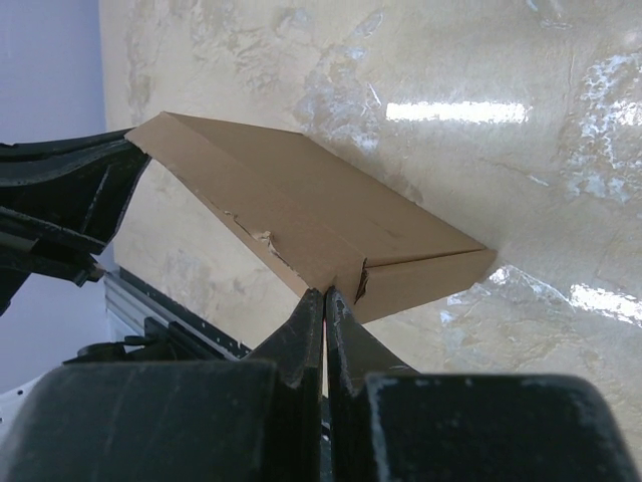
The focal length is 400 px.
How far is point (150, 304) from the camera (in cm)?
65.2
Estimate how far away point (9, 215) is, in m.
0.201
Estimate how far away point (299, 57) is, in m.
0.347
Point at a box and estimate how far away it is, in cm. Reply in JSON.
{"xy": [302, 206], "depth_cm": 19.4}
